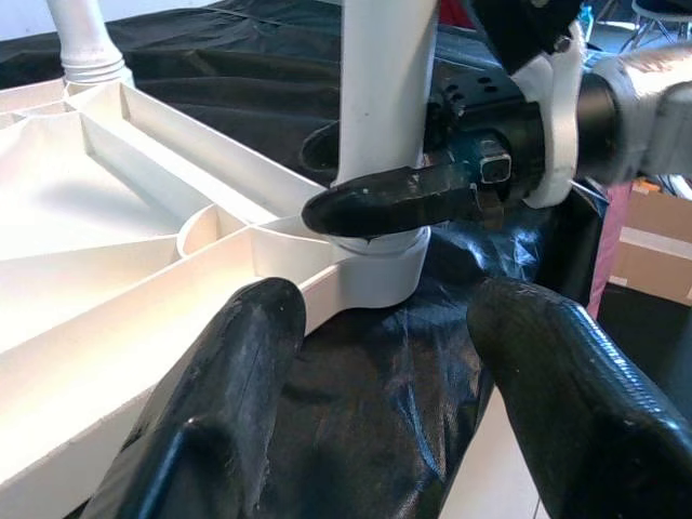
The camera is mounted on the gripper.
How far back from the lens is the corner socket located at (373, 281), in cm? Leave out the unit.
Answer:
20.2
